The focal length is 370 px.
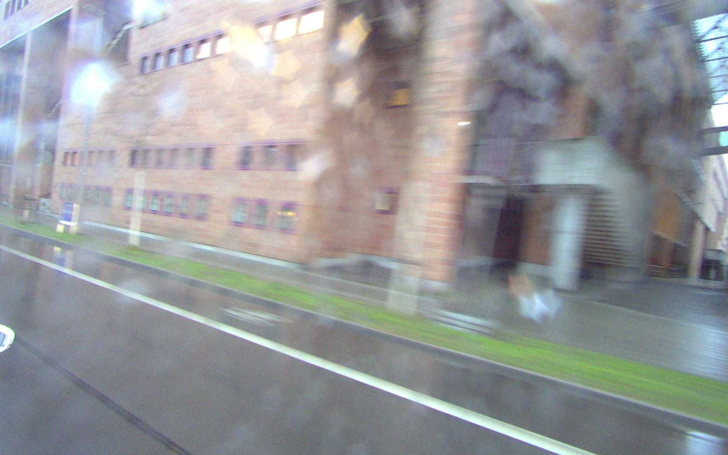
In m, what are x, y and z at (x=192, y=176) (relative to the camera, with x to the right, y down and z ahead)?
(-7.20, -2.44, 15.54)

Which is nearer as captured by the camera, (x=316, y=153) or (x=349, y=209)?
(x=316, y=153)

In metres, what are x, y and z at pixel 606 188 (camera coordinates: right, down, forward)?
(8.05, -1.58, 12.50)

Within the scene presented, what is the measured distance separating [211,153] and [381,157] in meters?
7.96

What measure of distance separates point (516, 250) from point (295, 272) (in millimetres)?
13602

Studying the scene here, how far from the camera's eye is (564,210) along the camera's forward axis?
12874 mm

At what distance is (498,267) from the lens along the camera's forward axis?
1798 centimetres

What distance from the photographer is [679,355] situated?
21.4 feet

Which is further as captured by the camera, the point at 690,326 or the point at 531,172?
the point at 531,172

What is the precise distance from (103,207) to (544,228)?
2187cm

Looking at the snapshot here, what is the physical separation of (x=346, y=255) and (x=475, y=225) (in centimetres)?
676

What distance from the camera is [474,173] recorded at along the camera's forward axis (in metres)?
14.0

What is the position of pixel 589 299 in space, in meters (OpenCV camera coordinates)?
(7.04, 1.86, 11.78)

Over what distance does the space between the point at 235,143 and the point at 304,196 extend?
419 cm

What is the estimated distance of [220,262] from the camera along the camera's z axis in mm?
11689

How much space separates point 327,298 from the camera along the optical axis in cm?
819

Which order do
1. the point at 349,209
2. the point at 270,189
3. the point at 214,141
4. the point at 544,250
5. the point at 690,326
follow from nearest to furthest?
the point at 690,326 → the point at 270,189 → the point at 349,209 → the point at 214,141 → the point at 544,250

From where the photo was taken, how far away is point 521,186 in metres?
14.8

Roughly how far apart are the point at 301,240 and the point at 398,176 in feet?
15.3

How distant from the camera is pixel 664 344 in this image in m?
7.36

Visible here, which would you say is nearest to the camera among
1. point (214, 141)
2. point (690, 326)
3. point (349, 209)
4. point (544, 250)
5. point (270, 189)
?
point (690, 326)

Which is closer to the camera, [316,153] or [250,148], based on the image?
[316,153]

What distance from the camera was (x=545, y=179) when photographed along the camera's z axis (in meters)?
12.8
